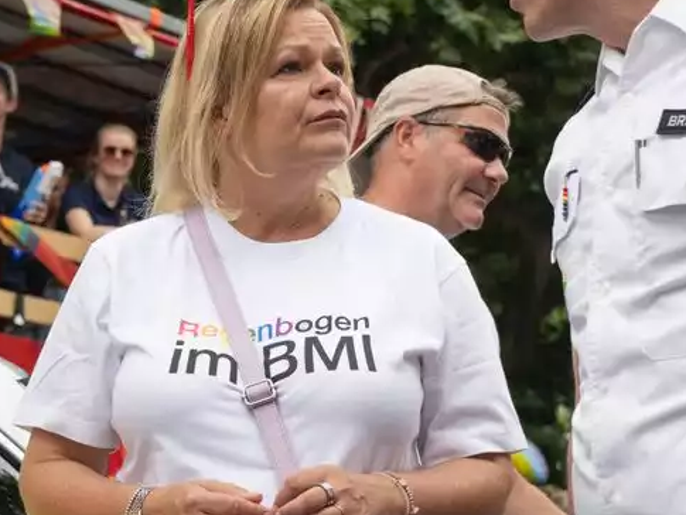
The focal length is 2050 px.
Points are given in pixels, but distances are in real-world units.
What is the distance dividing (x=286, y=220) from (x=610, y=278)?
2.29 ft

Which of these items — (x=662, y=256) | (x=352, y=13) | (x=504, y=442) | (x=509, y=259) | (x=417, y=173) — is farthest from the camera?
(x=509, y=259)

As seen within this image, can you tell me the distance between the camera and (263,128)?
311 centimetres

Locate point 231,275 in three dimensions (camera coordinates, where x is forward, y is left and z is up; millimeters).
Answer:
(3016, 165, -26)

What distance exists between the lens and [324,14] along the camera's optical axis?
3.26 metres

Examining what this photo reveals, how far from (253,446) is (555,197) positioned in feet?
1.78

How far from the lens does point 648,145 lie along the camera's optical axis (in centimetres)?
255

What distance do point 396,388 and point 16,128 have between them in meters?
9.10

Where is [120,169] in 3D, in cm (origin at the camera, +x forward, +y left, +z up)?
(1008, 109, 44)

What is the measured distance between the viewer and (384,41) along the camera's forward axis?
17.1m

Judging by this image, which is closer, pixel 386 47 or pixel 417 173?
pixel 417 173

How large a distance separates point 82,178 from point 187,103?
295 inches

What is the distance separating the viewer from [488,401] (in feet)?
9.89

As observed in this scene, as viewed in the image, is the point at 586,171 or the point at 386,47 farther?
the point at 386,47

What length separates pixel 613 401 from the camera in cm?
253

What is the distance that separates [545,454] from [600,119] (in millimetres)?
15974

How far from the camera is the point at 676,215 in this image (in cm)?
250

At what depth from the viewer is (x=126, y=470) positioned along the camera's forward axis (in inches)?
117

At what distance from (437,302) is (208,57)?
1.79ft

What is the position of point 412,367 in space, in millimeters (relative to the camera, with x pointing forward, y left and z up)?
(2934, -99, -157)

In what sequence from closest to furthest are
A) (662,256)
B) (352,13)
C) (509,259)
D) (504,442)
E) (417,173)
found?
(662,256) < (504,442) < (417,173) < (352,13) < (509,259)

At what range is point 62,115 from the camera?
11622 mm

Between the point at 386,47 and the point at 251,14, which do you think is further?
the point at 386,47
